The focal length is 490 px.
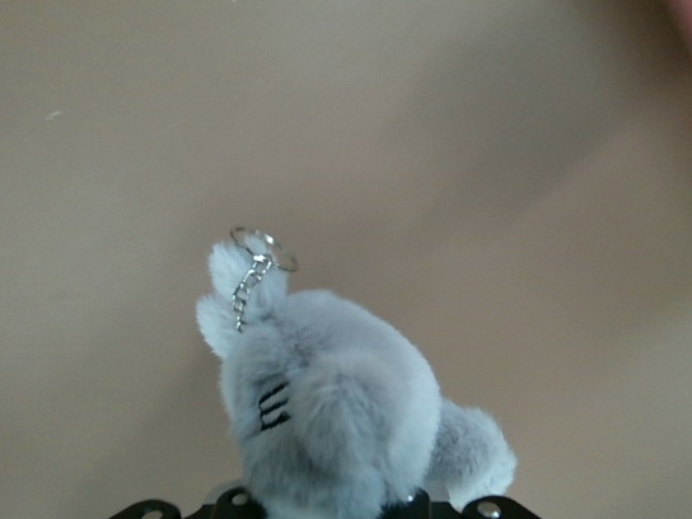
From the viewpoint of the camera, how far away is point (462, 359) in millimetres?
355

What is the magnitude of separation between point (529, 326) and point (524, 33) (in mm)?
193

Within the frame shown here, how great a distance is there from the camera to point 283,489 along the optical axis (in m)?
0.12

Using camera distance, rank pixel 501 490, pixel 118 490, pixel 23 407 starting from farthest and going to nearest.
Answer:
pixel 118 490 → pixel 23 407 → pixel 501 490

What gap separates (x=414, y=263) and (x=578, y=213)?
0.379 ft

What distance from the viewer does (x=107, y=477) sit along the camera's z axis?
373mm

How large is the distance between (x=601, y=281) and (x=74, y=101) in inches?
14.16

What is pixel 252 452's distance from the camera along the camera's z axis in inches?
5.29

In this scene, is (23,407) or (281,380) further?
(23,407)

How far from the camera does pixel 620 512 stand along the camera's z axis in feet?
1.31

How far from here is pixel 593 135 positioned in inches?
12.21

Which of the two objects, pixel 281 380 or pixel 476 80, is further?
pixel 476 80

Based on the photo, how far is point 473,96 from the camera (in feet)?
0.99

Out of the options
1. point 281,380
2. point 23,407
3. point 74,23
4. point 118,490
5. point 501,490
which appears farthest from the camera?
point 118,490

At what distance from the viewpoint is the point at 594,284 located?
13.41 inches

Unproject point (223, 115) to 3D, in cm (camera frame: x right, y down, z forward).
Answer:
(-7.4, -8.7, 30.2)

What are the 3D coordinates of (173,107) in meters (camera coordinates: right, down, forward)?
(-0.102, -0.090, 0.300)

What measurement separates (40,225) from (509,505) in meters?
0.32

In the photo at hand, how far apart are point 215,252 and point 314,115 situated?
5.30 inches

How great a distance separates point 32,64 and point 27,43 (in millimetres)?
11

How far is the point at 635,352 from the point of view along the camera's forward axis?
1.173 feet

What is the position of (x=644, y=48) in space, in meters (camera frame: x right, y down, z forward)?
(0.182, -0.129, 0.295)
